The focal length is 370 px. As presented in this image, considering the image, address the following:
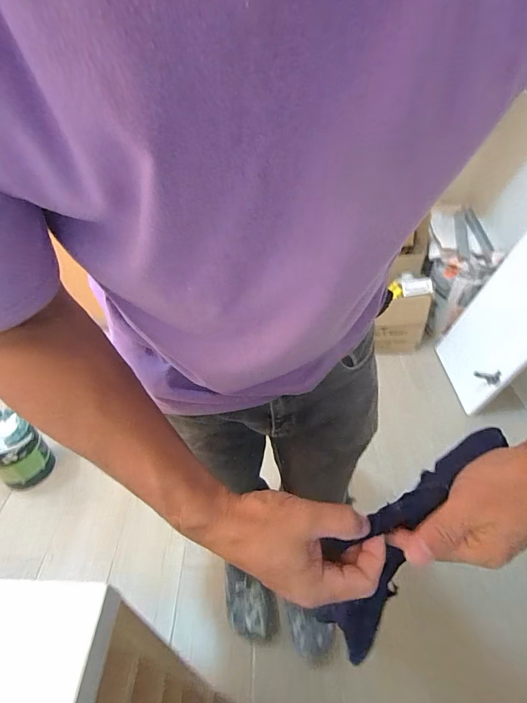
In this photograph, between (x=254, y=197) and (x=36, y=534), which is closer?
(x=254, y=197)

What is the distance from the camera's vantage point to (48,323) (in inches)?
11.60

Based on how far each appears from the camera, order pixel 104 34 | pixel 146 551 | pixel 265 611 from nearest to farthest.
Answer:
pixel 104 34 → pixel 265 611 → pixel 146 551

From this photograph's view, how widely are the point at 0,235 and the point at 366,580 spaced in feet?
1.117

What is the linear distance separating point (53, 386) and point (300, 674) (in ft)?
2.900

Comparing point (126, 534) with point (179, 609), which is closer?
point (179, 609)

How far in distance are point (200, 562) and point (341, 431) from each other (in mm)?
686

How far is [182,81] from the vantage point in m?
0.134

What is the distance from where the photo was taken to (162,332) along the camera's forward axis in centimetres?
32.6

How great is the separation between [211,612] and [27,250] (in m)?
0.967

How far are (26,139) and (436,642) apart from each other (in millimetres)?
1117

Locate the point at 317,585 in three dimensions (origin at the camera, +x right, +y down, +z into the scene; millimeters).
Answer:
(39, 170, 262)

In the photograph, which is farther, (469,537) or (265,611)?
(265,611)

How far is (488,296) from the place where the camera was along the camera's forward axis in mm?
1365

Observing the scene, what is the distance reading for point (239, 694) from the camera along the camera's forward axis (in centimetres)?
76.6

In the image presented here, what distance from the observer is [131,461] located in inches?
11.06

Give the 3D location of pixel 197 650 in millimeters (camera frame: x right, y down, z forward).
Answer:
(-156, 702, 827)

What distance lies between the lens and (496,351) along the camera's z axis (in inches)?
50.05

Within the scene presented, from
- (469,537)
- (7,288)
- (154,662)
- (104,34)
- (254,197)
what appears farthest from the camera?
(154,662)

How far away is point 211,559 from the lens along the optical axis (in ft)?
3.171

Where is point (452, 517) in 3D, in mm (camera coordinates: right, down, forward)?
(137, 122, 269)

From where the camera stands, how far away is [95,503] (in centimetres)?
108.0

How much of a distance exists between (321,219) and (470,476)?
0.223 m
